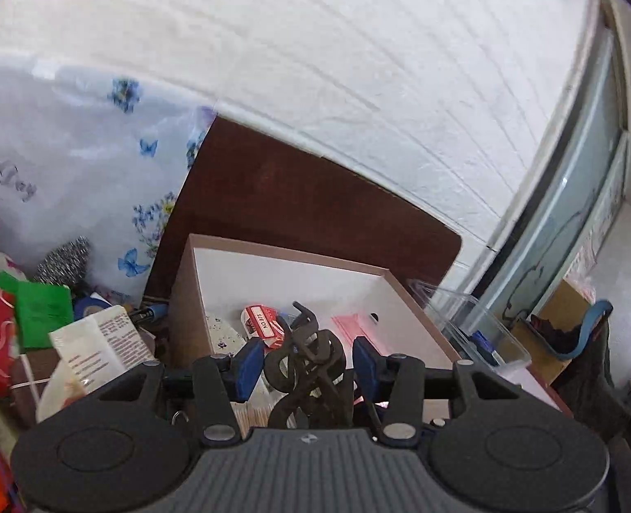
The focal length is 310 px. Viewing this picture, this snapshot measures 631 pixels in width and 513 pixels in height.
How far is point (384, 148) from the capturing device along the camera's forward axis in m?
0.397

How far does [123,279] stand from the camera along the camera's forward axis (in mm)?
288

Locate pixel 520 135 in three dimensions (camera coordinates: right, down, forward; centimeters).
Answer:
(44.9, -26.9, 51.9)

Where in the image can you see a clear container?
[473,324]

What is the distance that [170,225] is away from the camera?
28.8 cm

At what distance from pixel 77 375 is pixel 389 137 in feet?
1.409

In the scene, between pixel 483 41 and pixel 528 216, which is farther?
pixel 528 216

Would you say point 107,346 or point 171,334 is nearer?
point 107,346

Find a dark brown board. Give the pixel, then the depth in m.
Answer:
(305, 205), 0.349 m

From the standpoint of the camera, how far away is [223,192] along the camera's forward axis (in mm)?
298

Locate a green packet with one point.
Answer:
(43, 312)

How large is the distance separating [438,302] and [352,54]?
1.559 feet

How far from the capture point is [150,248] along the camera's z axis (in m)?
0.288

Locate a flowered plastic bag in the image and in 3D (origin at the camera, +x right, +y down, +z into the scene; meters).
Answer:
(88, 189), at (-0.215, -0.067, 0.225)

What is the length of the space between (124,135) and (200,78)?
0.309 ft

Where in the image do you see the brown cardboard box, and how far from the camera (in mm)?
(182, 304), 258 mm

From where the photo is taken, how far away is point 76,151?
203 mm

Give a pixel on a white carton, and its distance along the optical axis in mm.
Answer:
(104, 340), 173 mm

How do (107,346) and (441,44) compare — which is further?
(441,44)

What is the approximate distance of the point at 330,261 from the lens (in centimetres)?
39.1

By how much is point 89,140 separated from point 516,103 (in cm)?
69.6

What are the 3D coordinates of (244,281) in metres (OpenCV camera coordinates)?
(-0.082, 0.029, 0.346)

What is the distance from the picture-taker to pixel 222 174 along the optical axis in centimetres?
28.8
